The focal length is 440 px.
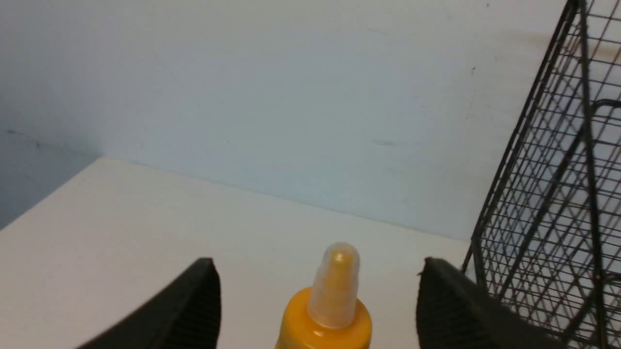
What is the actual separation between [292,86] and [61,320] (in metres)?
0.25

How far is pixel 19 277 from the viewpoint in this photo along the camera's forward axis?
0.32m

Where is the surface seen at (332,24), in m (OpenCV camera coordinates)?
(0.015, -0.120, 0.339)

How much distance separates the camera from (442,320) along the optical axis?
0.10m

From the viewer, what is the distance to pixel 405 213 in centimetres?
42.5

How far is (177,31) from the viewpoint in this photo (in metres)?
0.37

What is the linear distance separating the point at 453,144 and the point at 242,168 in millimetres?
203

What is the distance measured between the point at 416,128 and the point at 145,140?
0.876 feet

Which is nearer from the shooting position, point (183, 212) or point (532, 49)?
point (532, 49)

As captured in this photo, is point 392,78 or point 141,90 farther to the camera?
point 141,90

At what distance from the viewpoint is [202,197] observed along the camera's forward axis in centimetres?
44.4

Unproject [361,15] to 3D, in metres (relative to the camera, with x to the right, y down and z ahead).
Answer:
(0.037, -0.124, 0.331)

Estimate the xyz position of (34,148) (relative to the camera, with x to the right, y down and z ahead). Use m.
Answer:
(-0.302, -0.034, 0.479)

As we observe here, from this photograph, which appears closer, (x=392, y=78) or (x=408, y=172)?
(x=392, y=78)

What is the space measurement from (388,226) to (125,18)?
0.30m

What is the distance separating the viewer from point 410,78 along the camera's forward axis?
1.155 ft

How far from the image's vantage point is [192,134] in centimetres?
42.9

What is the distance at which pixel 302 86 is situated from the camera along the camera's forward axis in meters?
0.37

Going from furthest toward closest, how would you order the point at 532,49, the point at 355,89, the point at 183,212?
the point at 183,212, the point at 355,89, the point at 532,49

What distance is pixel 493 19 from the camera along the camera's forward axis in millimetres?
315

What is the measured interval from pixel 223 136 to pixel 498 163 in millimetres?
251

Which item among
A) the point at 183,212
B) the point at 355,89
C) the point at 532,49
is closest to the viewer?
the point at 532,49

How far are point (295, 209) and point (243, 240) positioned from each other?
72 millimetres
